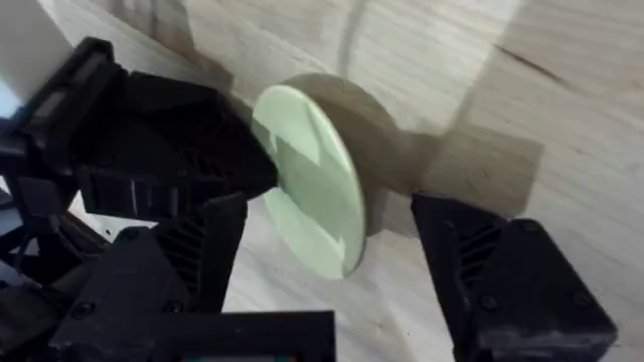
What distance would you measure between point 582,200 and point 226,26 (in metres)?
0.210

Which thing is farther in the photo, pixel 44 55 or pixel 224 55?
pixel 224 55

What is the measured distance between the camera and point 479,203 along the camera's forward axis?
0.646 ft

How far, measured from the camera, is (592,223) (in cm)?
17.5

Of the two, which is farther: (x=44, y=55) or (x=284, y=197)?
(x=284, y=197)

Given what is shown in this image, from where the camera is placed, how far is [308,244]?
0.230 metres

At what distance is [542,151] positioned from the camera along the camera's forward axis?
0.557 feet

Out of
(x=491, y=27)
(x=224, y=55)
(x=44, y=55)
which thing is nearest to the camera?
(x=491, y=27)

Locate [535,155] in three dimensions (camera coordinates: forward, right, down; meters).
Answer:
(0.172, 0.098, -0.010)

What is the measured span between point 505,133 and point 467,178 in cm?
3.1

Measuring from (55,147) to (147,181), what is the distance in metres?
0.039

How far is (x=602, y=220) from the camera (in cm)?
17.2

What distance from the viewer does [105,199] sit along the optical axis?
0.614 feet

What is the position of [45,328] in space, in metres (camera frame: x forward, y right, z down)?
(0.338, -0.258, 0.141)

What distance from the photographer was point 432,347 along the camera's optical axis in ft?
0.878

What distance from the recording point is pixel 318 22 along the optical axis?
0.626 ft

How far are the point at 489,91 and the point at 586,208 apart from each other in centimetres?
7.3

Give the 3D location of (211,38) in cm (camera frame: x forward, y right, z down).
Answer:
(22.8, -7.1, -8.5)

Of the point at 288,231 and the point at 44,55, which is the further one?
the point at 288,231

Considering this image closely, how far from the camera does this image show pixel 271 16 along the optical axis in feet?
0.662

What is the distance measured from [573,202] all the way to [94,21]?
1.080 ft

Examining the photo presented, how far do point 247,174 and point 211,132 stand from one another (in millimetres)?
35

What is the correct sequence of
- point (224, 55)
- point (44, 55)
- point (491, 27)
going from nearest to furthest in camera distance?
point (491, 27), point (44, 55), point (224, 55)
